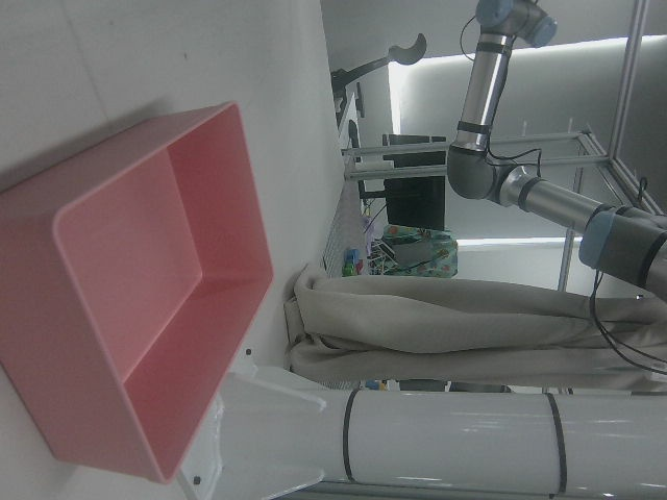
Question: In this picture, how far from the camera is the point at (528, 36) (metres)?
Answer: 1.159

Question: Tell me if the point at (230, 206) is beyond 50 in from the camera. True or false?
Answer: False

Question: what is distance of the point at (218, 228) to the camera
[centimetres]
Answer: 62.4

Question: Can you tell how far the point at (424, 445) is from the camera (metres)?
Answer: 0.606

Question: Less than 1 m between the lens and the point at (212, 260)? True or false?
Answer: True

